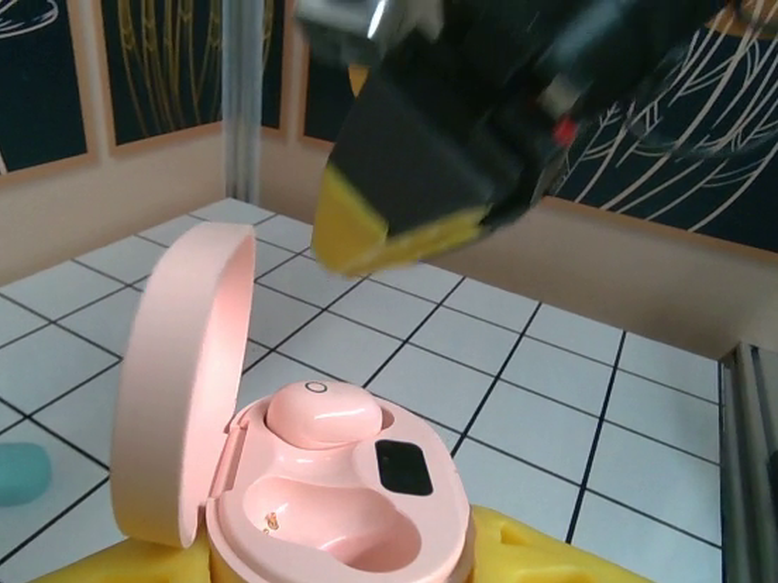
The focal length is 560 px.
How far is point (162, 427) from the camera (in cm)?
6.0
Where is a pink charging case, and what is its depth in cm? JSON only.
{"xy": [324, 493], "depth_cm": 8.4}
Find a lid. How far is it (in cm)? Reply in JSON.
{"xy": [181, 369], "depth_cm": 6.1}
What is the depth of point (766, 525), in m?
0.419
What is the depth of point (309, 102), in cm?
80.5
